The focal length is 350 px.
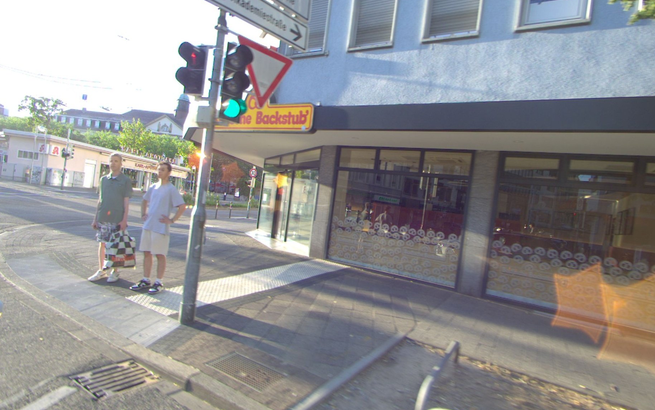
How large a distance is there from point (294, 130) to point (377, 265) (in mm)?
3334

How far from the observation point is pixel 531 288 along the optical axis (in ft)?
20.6

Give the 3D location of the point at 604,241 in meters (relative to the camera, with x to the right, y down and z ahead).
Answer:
(11.01, 1.38, 13.77)

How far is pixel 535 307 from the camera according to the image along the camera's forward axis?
6117mm

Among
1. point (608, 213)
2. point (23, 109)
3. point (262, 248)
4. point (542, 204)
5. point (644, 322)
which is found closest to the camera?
point (644, 322)

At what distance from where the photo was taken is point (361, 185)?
61.6 ft

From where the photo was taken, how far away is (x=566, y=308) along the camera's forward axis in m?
5.97

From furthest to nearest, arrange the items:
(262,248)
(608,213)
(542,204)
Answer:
1. (542,204)
2. (608,213)
3. (262,248)

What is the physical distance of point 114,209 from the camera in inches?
205

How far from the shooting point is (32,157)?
3053 cm

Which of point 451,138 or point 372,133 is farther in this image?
point 372,133

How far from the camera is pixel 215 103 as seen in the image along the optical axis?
4035 mm

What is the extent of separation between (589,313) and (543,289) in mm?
743

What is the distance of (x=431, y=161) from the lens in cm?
1086

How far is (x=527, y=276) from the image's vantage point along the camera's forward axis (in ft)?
20.6

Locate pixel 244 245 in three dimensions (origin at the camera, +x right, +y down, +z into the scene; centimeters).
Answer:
(-220, 105, 935)

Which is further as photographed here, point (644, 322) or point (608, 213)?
point (608, 213)

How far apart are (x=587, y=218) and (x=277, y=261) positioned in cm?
1349

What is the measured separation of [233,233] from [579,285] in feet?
31.6

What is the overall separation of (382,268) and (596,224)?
11627 mm

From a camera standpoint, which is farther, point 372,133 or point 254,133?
point 254,133

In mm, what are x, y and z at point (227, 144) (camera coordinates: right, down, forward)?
(-3119, -1795, 11082)

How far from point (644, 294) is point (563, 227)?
10.5 m
